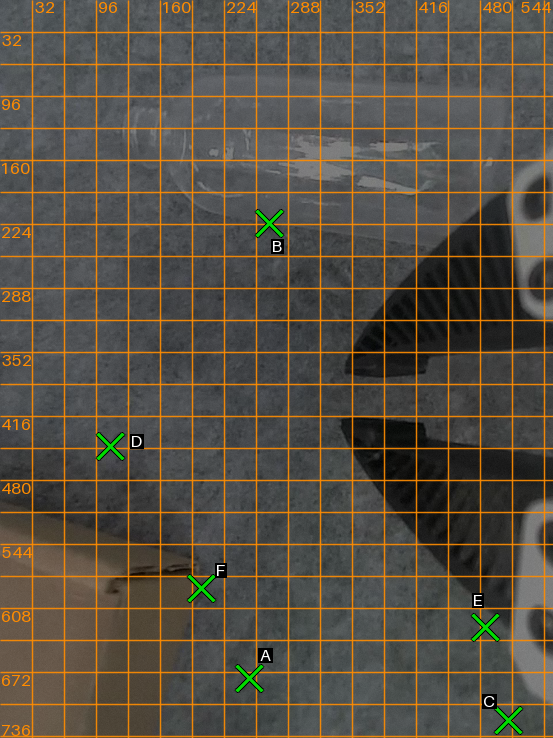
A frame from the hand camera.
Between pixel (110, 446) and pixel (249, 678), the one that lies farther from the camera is pixel (110, 446).
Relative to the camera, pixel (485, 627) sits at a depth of 13.0 cm.
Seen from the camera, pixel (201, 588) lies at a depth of 14.4 cm.
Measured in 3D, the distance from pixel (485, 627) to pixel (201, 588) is 7.5 cm.
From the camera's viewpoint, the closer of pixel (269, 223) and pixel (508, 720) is pixel (508, 720).
